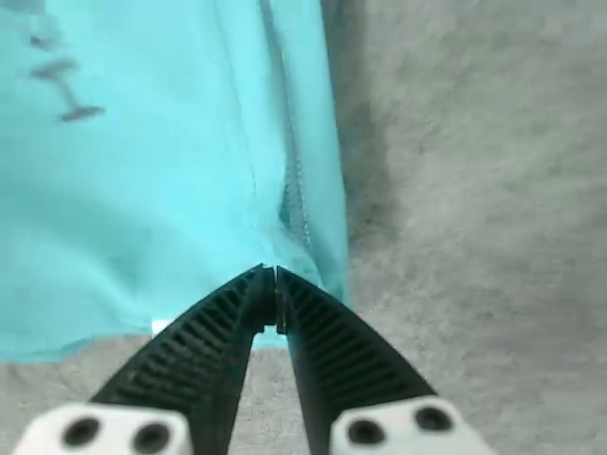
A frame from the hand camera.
> What distance separates pixel column 79, row 151 from the camera?
A: 150 mm B: 252 mm
A
> Depth of pixel column 193, row 366 from the viewer?
A: 91 mm B: 181 mm
A
> What's the camera depth reading for pixel column 497, row 136?
A: 146 mm B: 70 mm
A
> Seen from the camera, which is farther off, pixel column 259, row 145 or pixel column 553, row 249?
A: pixel column 553, row 249 B: pixel column 259, row 145
A
